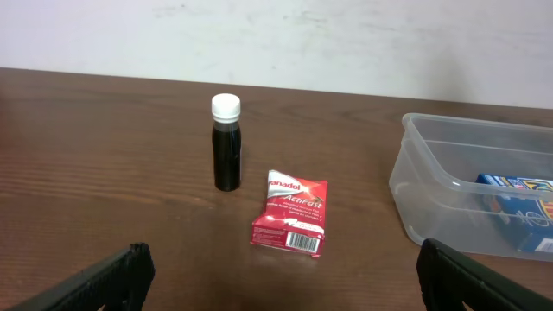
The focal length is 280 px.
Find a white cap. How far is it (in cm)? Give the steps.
Pixel: (225, 102)
Edge pixels: (225, 93), (225, 123)
Apparent size = 123 − 93 = 30 px
Actual size ≈ 3.1 cm
Distance = focal length × actual size ÷ apparent size = 280 × 3.1 ÷ 30 = 28.9 cm
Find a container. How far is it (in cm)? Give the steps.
Pixel: (455, 148)
Edge pixels: (467, 251), (482, 121)
Apparent size = √((482 − 467)² + (251 − 121)²) = 131 px
Actual size ≈ 14.8 cm
Distance = focal length × actual size ÷ apparent size = 280 × 14.8 ÷ 131 = 31.6 cm
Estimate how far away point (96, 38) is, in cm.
50.5
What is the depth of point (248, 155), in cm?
39.8
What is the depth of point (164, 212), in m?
0.302
